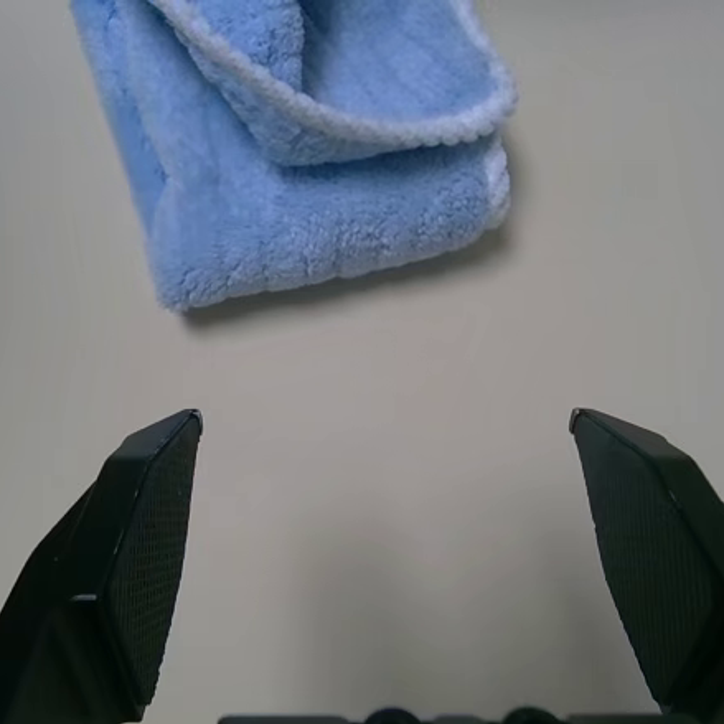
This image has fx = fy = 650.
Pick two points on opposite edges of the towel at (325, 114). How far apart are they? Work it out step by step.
True size ≈ 13.6 cm
Opposite edges: (123, 156), (509, 78)
Size in pixels = sqrt((509 - 123)^2 + (156 - 78)^2) = 394 px
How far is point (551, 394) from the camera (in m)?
0.224
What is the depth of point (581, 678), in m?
0.211
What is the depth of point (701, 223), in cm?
22.9
